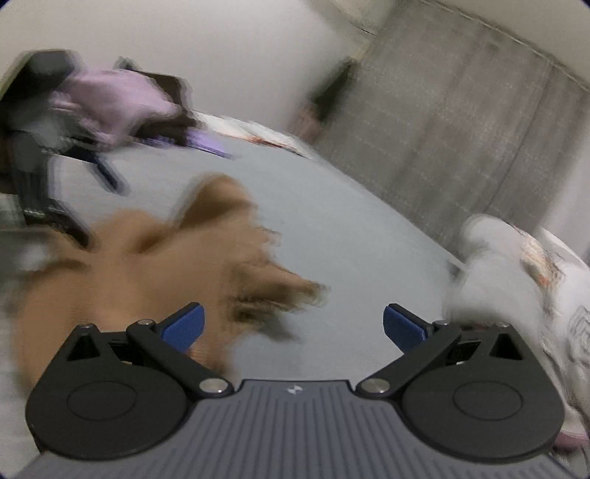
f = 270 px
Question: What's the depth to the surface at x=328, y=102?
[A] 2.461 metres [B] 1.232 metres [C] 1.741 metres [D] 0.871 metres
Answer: A

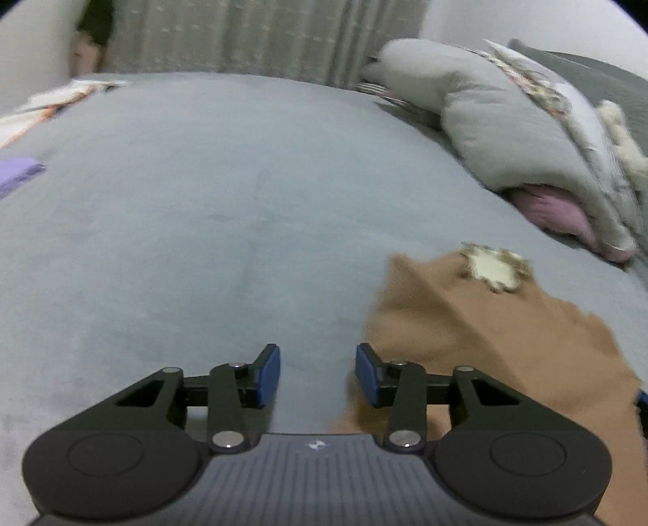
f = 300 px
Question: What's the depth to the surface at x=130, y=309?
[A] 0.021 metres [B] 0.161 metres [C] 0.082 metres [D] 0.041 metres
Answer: B

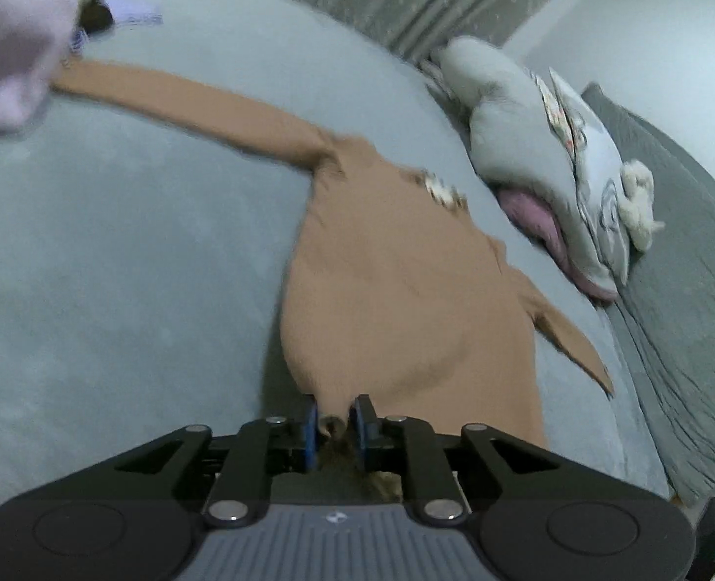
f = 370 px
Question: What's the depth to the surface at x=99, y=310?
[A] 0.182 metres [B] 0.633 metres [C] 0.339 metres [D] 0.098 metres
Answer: A

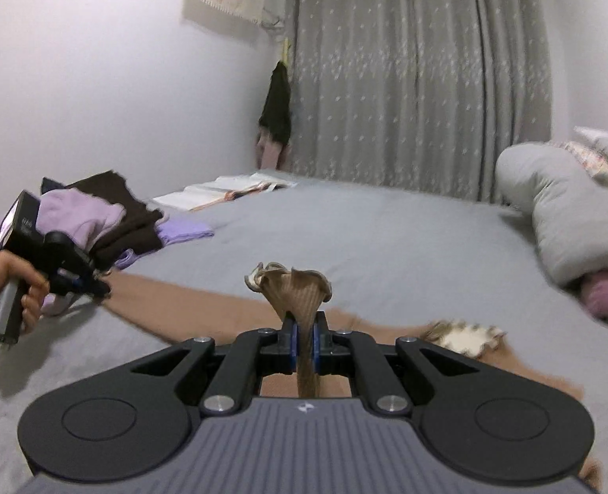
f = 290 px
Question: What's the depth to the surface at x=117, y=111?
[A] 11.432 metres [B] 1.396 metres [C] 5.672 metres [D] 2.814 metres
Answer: B

